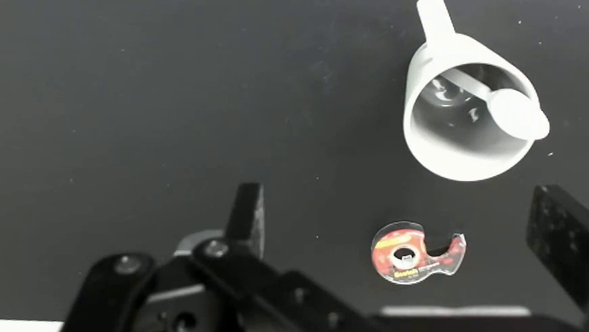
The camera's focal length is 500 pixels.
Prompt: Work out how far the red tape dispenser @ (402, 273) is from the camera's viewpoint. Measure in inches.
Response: Somewhere near 20.5 in.

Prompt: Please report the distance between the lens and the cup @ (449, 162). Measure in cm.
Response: The cup @ (449, 162) sits about 35.1 cm away.

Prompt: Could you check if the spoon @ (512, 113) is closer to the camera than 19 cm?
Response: No

